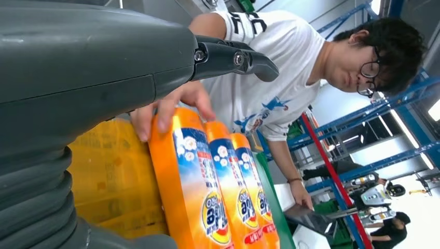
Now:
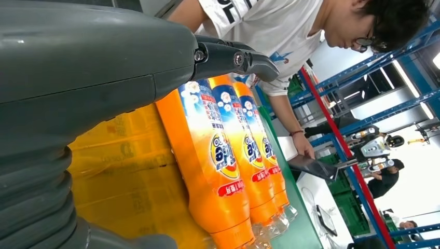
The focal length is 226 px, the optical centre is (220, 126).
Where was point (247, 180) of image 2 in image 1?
[239, 243]
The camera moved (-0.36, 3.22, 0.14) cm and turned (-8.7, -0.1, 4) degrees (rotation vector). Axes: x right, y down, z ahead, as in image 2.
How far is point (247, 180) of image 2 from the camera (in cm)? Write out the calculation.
Match in image 1: (239, 243)
Lens distortion: small
Corrected for the turn = (239, 243) rotated by (8.7, 0.1, -4) degrees = (245, 201)
Parallax in y = 201 - 180 = 21 px
Pixels from centre = 201 - 126 = 75 px
Depth = (focal length * move down - pixels from centre * move ahead) / parallax = (226 * 3.22 - 75 * 0.14) / 21 = (727.72 - 10.5) / 21 = 717.22 / 21 = 34.2 cm
